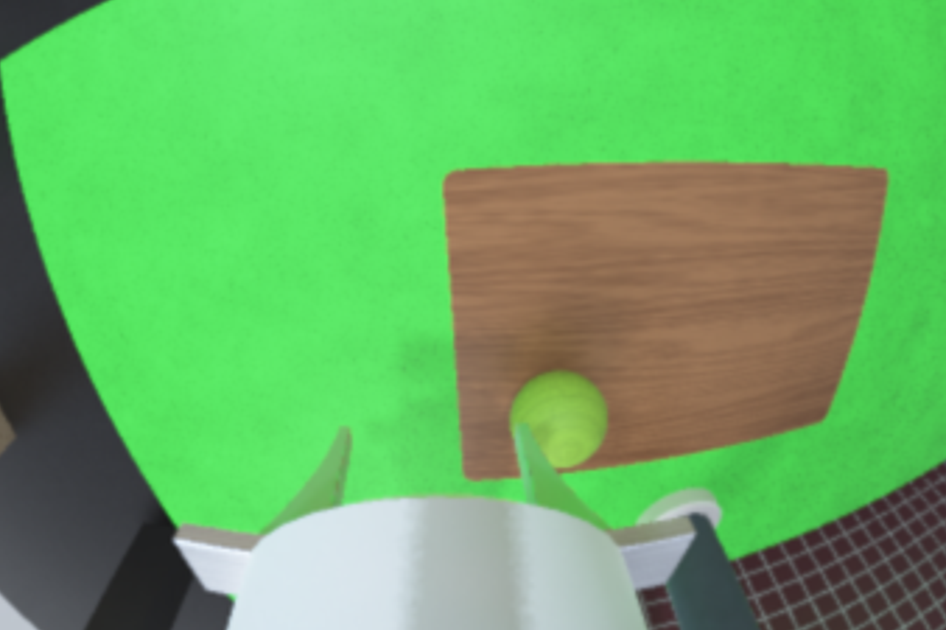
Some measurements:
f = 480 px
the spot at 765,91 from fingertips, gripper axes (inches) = right by 8.8, up by 4.1, forward by 6.8
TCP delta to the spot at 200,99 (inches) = left by 5.8, up by 3.5, forward by 7.4
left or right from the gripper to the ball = right
